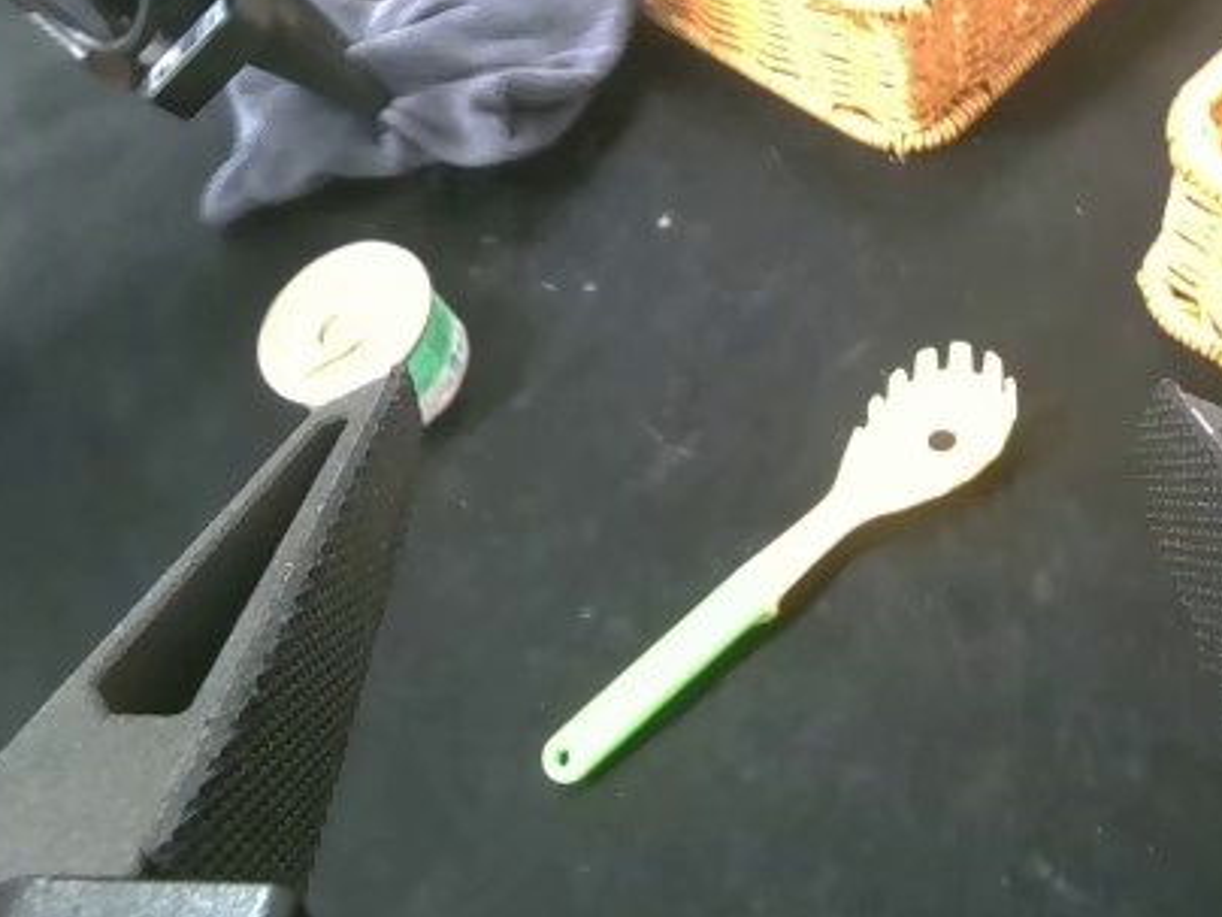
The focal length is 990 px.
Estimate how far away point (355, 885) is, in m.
0.285
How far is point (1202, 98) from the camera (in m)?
0.252
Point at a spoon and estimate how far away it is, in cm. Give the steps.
Location: (930, 437)
Edges: (583, 776), (998, 361)
Apparent size = sqrt((998 - 583)^2 + (776 - 361)^2) = 587 px
Real size ≈ 17.5 cm
Distance from the camera = focal length * real size / apparent size = 990 * 17.5 / 587 = 29.5 cm
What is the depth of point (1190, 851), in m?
0.235
